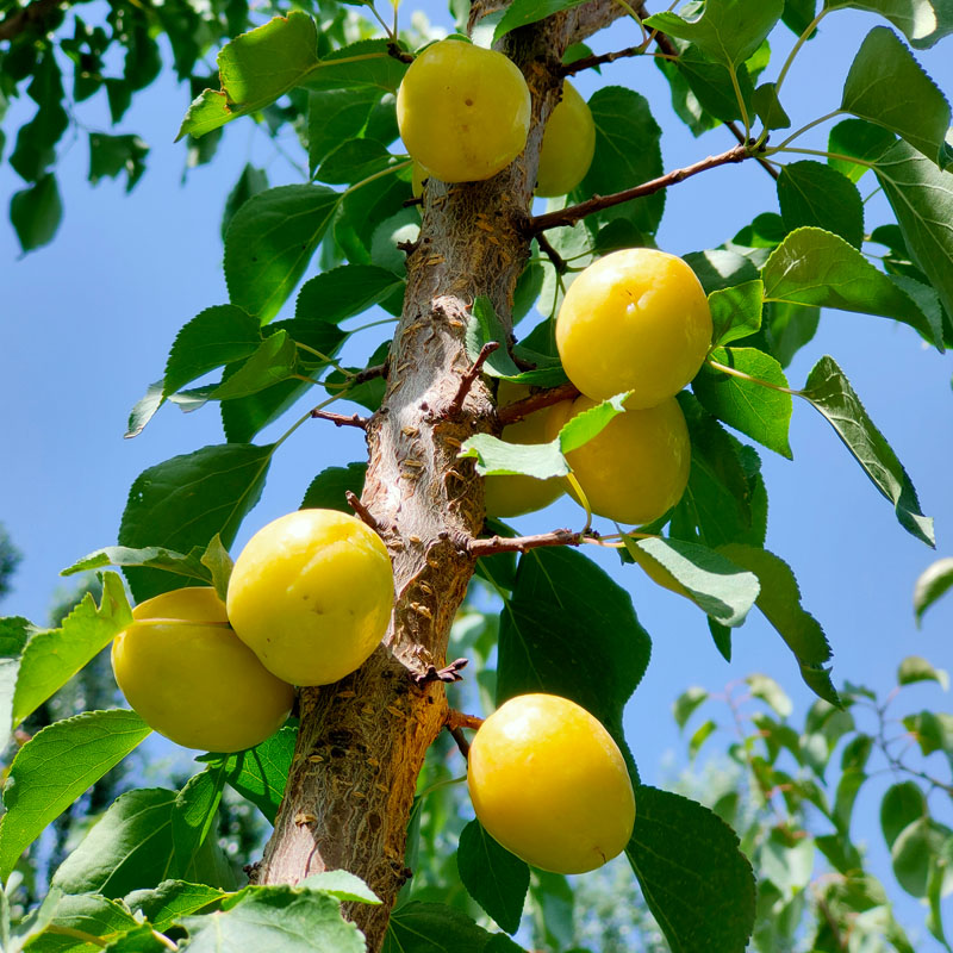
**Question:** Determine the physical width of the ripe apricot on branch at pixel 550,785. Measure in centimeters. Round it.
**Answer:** 4cm, roughly.

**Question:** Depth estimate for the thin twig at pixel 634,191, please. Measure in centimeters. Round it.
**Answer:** About 45cm from the camera.

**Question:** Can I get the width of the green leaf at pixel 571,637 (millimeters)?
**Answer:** Maybe 47mm.

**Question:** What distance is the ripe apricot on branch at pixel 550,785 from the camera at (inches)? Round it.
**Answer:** Depth: 14in.

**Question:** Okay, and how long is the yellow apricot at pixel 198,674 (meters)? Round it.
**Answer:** Best guess, 0.04m.

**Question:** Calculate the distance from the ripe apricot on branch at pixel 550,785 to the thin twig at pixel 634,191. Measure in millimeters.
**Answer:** Somewhere around 187mm.

